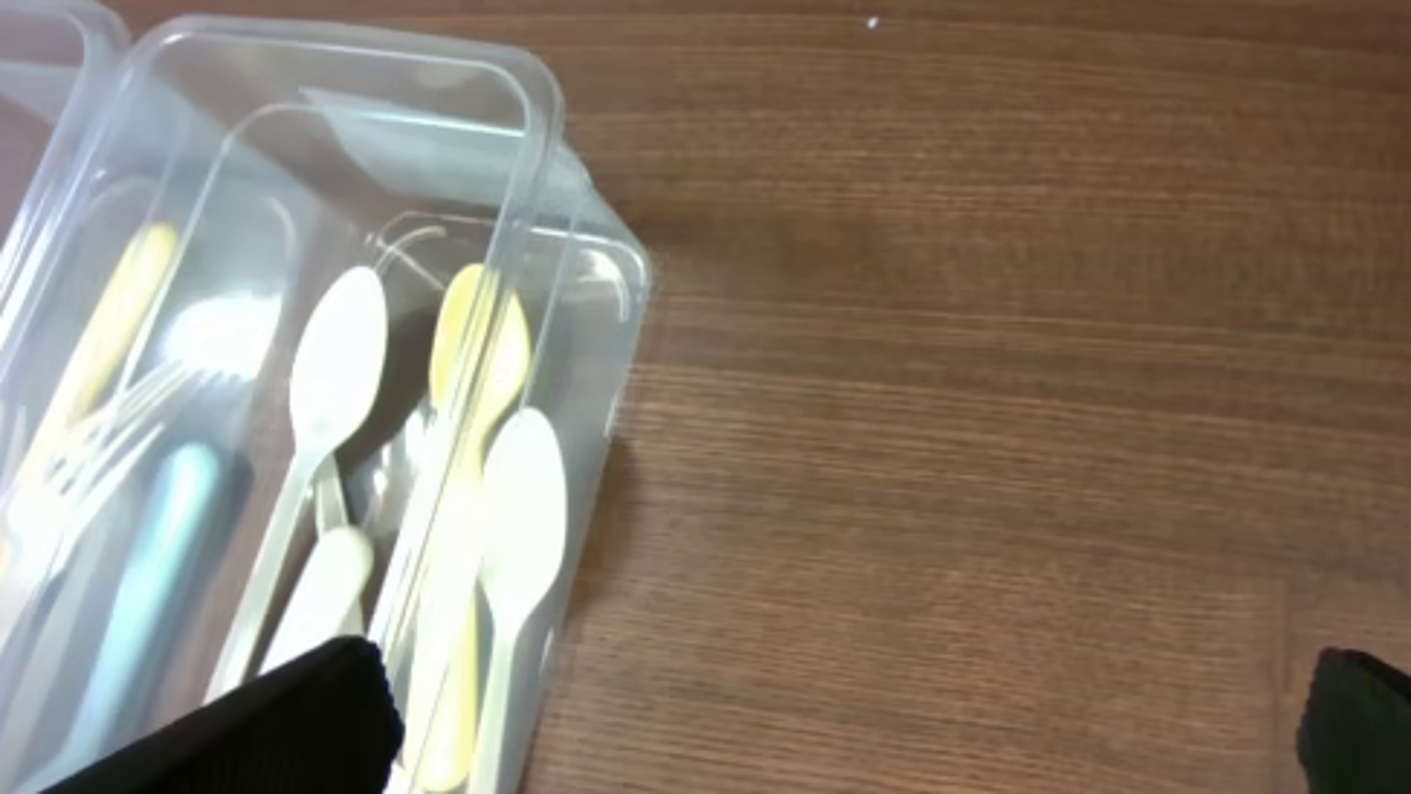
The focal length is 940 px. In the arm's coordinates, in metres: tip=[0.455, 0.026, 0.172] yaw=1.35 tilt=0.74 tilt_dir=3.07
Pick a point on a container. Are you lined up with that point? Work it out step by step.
Container: pixel (296, 155)
Where the gripper would land if lowered straight down: (933, 653)
Gap right in the image ≈ -0.198 m
Gap up in the image ≈ 0.150 m
Image right, in the arm's axes = (cos(yaw), sin(yaw)) = (cos(1.35), sin(1.35)) = (0.219, 0.976)
Image up, in the arm's axes = (-sin(yaw), cos(yaw)) = (-0.976, 0.219)
Move = gap right × image right + gap up × image up = -0.198 × (0.219, 0.976) + 0.150 × (-0.976, 0.219) = (-0.190, -0.160) m
New position = tip + move = (0.455, 0.026) + (-0.190, -0.160) = (0.265, -0.134) m
Length of the move = √((-0.190)² + (-0.160)²) = 0.248 m
Lined up (within 0.02 m)? 0.248 ≥ 0.02, so no
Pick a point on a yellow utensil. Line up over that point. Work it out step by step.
Yellow utensil: pixel (444, 662)
Where the gripper would land if lowered straight down: (933, 653)
Gap right in the image ≈ -0.143 m
Gap up in the image ≈ -0.004 m
Image right, in the arm's axes = (cos(yaw), sin(yaw)) = (cos(1.35), sin(1.35)) = (0.219, 0.976)
Image up, in the arm's axes = (-sin(yaw), cos(yaw)) = (-0.976, 0.219)
Move = gap right × image right + gap up × image up = -0.143 × (0.219, 0.976) + (-0.004) × (-0.976, 0.219) = (-0.027, -0.140) m
New position = tip + move = (0.455, 0.026) + (-0.027, -0.140) = (0.428, -0.114) m
Length of the move = √((-0.027)² + (-0.140)²) = 0.143 m
Lined up already (within 0.02 m)? 0.143 ≥ 0.02, so no
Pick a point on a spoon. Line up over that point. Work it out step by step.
Spoon: pixel (349, 323)
Where the gripper would land if lowered straight down: (933, 653)
Gap right in the image ≈ -0.187 m
Gap up in the image ≈ 0.101 m
Image right, in the arm's axes = (cos(yaw), sin(yaw)) = (cos(1.35), sin(1.35)) = (0.219, 0.976)
Image up, in the arm's axes = (-sin(yaw), cos(yaw)) = (-0.976, 0.219)
Move = gap right × image right + gap up × image up = -0.187 × (0.219, 0.976) + 0.101 × (-0.976, 0.219) = (-0.140, -0.160) m
New position = tip + move = (0.455, 0.026) + (-0.140, -0.160) = (0.315, -0.134) m
Length of the move = √((-0.140)² + (-0.160)²) = 0.213 m
Lined up already (within 0.02 m)? 0.213 ≥ 0.02, so no
